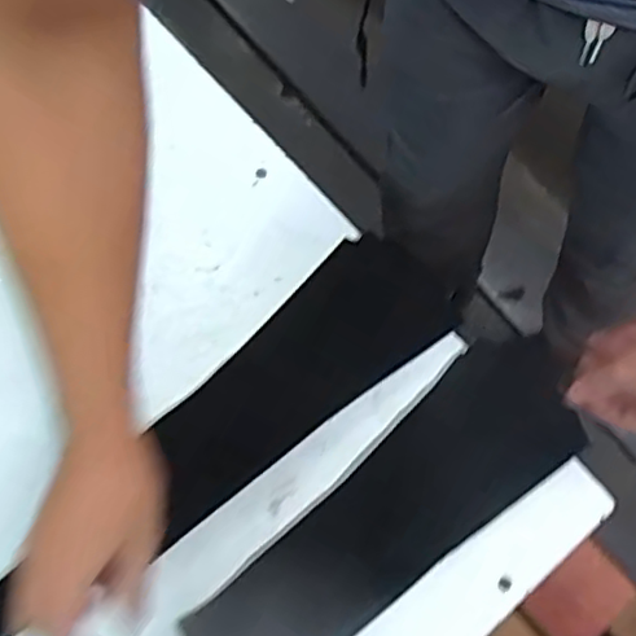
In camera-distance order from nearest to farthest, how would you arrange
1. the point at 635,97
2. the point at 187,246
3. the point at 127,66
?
the point at 127,66 → the point at 635,97 → the point at 187,246

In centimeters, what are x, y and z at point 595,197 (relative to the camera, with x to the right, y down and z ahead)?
(30.4, -13.0, 81.5)

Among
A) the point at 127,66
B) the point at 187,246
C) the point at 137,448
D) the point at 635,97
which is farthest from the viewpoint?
the point at 187,246

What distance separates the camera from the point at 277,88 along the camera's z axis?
1.512 metres

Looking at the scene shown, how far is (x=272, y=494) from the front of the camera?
0.642m

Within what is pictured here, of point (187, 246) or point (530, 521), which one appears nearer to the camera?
point (530, 521)

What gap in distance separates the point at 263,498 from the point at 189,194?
0.929 ft

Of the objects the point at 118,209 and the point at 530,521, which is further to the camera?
the point at 530,521

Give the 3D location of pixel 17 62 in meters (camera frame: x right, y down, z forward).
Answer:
(-0.125, -0.108, 0.350)

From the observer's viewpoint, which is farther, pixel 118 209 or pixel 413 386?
pixel 413 386

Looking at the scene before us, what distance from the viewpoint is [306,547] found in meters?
0.619

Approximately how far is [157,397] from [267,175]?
22.9 cm

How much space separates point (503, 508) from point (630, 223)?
336mm

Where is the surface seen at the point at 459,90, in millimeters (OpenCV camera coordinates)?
(135, -212, 717)

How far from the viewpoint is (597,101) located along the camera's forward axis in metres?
0.615

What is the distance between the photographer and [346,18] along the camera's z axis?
1.626 m

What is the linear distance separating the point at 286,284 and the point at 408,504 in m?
0.223

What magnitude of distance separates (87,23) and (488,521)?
18.03 inches

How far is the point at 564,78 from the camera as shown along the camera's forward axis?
23.77 inches

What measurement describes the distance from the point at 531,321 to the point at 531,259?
4.21 inches

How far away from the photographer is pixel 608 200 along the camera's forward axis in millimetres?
784

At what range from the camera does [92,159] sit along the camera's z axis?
398 mm

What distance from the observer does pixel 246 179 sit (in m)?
0.737
